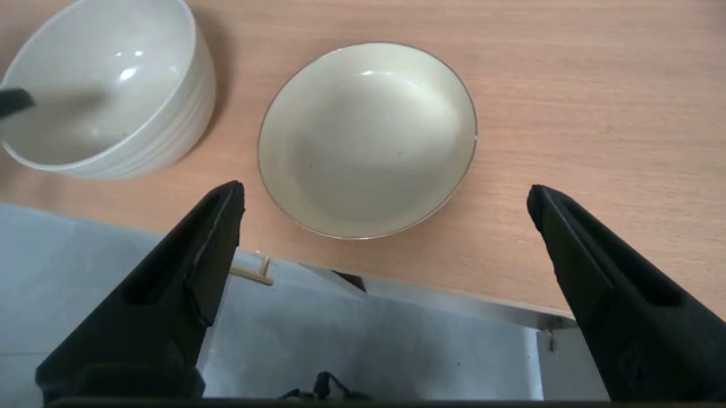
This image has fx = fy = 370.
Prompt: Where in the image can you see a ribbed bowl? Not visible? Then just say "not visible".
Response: (108, 84)

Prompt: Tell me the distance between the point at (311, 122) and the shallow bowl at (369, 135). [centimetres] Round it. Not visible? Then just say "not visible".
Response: 5

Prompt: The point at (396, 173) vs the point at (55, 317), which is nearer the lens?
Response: point at (396, 173)

